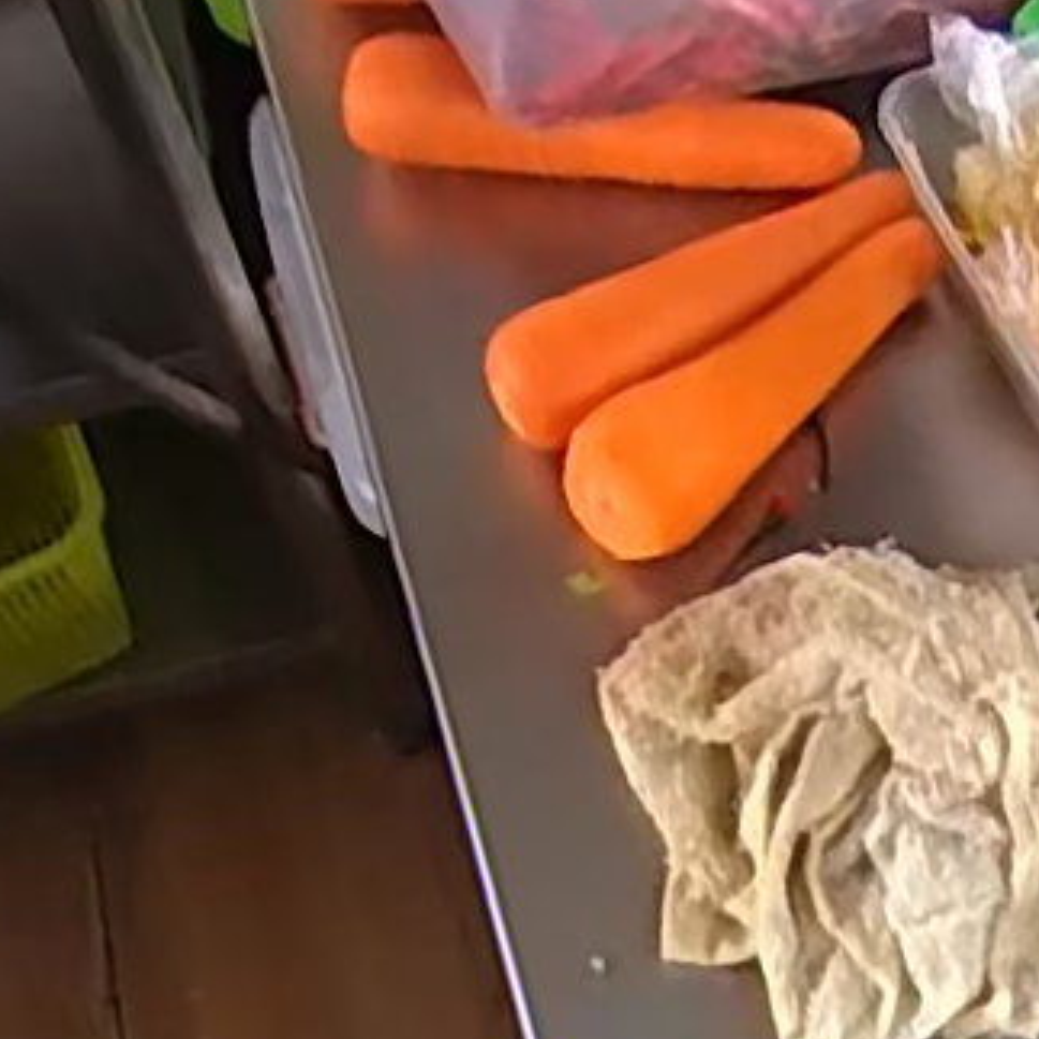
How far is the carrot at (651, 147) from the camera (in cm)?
66.0
